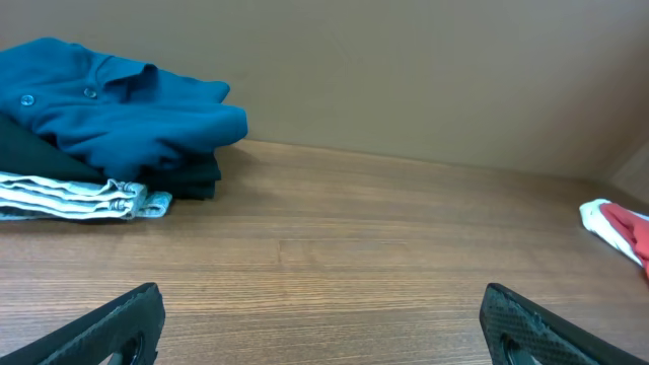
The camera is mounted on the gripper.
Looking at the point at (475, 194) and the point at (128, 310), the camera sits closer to the point at (128, 310).
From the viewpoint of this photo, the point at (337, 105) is 61.3cm away.
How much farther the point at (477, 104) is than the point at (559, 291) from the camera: 24.6cm.
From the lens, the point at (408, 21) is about 55.0cm away.
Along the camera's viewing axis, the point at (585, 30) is 62.1cm out.
